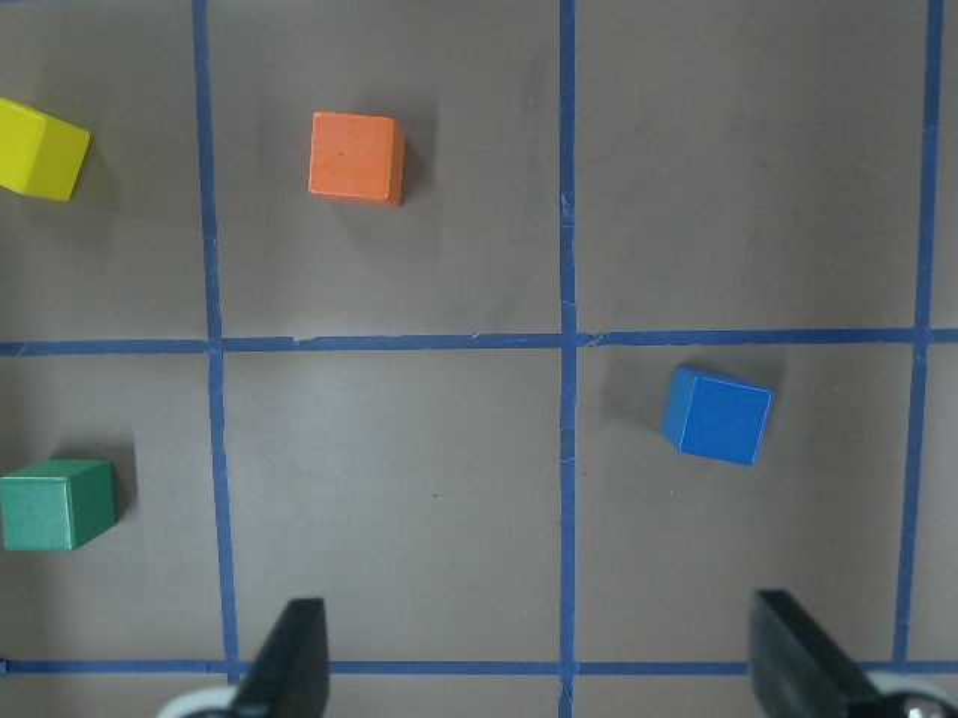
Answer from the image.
Query: How deep is the blue block at 716,415 relative to the fingertips, in the gripper's pointing direction? No need to be exact.
Result: 27cm
Query: Please find the distance between the green cube and the gripper's fingertips. No need to be exact.
Result: 41cm
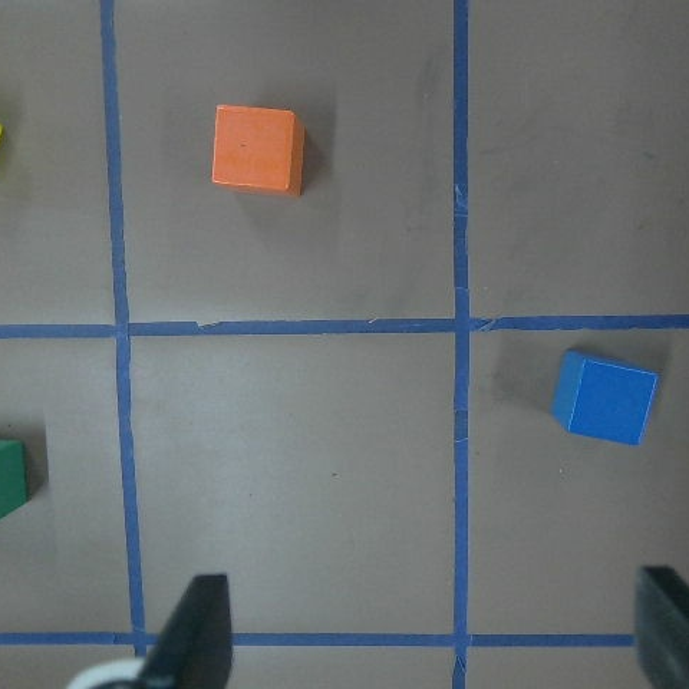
Query: How deep is the blue block relative to the fingertips, in the gripper's pointing direction? No need to be exact.
Result: 27cm
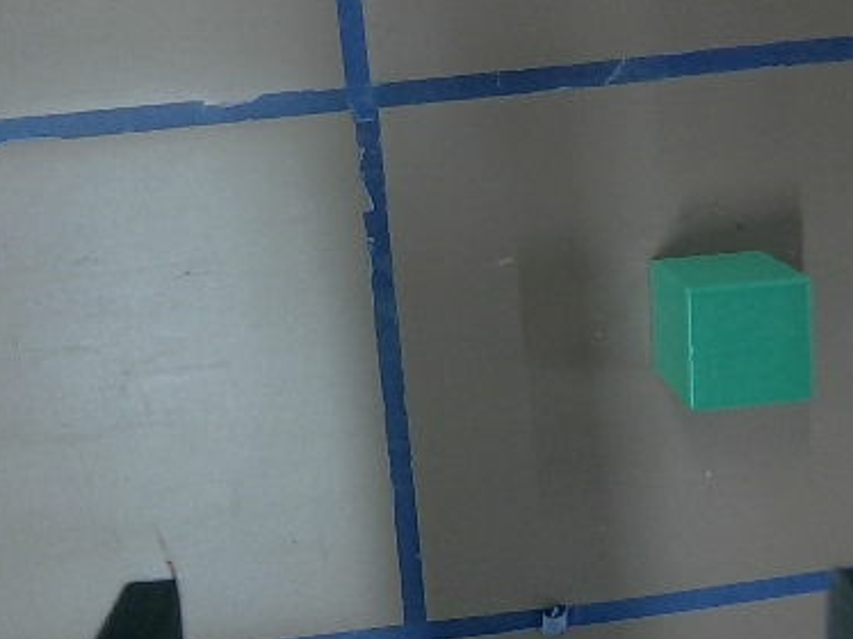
Query: How deep is the green block relative to the fingertips, in the gripper's pointing direction? No need to be exact.
Result: 24cm
